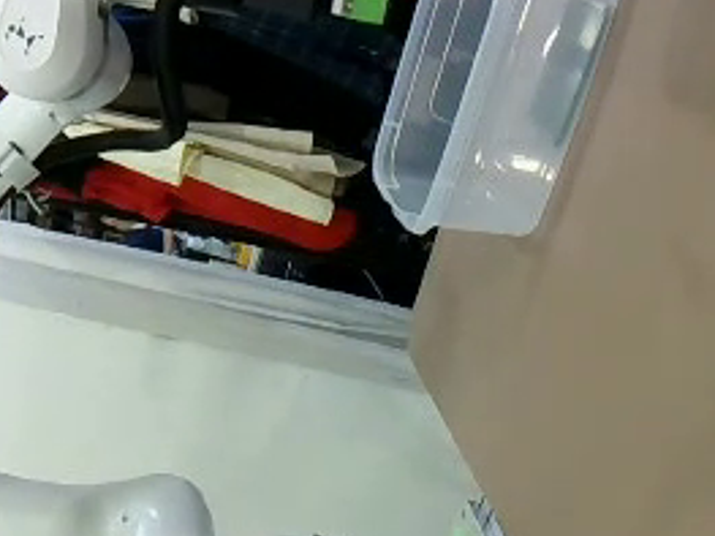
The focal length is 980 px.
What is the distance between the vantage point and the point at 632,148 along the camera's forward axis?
26.11 inches

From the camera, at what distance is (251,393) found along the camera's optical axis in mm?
2018

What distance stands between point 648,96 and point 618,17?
97mm

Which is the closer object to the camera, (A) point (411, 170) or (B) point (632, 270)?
(B) point (632, 270)

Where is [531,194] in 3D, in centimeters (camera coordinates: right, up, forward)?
(13.7, 5.8, 76.3)

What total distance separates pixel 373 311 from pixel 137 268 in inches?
23.51

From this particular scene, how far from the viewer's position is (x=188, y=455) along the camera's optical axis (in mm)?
2028

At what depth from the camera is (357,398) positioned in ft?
6.744

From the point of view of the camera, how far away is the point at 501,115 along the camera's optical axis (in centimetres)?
72.2

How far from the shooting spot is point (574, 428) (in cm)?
65.0

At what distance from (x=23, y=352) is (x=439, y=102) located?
132.3 cm

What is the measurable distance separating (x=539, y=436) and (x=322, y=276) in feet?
6.044

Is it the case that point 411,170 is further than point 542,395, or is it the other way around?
point 411,170

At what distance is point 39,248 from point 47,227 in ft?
0.691

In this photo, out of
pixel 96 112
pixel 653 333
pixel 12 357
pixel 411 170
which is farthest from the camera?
pixel 12 357

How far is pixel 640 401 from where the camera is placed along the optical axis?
0.582 meters

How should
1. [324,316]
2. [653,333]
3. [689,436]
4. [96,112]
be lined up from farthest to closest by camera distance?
[324,316] → [96,112] → [653,333] → [689,436]

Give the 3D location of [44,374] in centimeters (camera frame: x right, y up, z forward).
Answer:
(-64.4, -21.6, 194.3)

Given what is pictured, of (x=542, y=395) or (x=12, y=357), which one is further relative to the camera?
(x=12, y=357)

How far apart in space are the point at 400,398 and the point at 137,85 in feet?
4.452

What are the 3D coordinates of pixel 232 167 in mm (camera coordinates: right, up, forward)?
(-259, 212, 2032)

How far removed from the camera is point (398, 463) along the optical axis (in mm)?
2106

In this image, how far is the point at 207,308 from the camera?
2.072m
